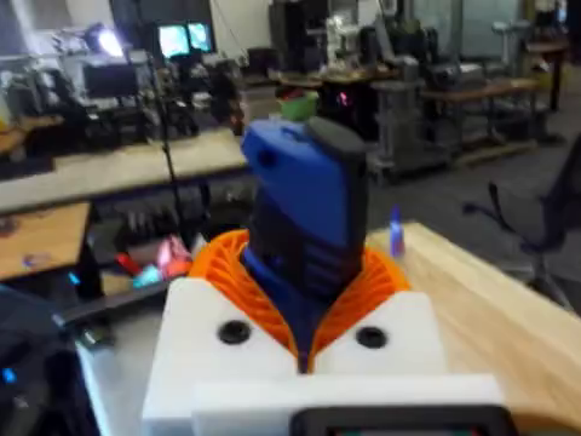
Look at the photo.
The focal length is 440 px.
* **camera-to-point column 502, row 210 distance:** 1.9 metres
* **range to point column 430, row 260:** 0.9 metres
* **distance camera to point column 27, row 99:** 4.3 metres
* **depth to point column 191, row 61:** 4.5 metres
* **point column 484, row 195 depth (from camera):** 3.5 metres
